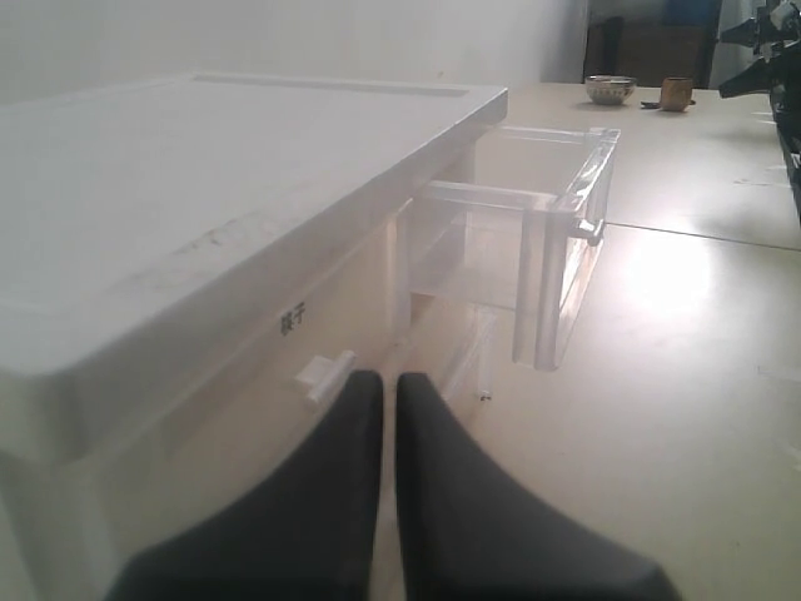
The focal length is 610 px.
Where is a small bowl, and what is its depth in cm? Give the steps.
Position in the image: (610, 88)
Endpoints: (586, 90), (633, 90)
Apparent size = 633 - 586 = 47 px
True size ≈ 13.1 cm
Distance from the camera = focal length × true size / apparent size = 610 × 13.1 / 47 = 170.0 cm
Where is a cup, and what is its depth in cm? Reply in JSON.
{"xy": [676, 94], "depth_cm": 169.3}
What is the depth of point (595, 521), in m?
0.380
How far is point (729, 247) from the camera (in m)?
0.763
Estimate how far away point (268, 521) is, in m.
0.065
